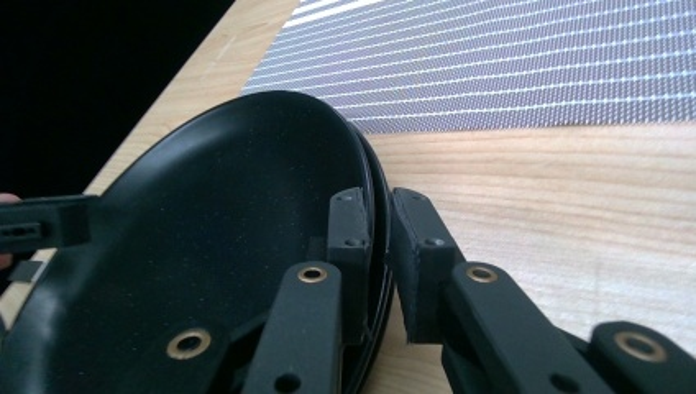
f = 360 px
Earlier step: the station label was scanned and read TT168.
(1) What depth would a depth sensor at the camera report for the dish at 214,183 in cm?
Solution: 22.0
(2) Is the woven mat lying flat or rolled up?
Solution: The woven mat is lying flat.
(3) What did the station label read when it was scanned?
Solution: The station label read TT168.
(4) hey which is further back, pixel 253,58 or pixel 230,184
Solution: pixel 253,58
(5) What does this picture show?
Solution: A dark gripper has its fingers at the rim of black, round dishware on a light wooden table, with a striped woven mat beyond it.
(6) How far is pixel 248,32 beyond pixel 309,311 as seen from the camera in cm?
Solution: 35.6
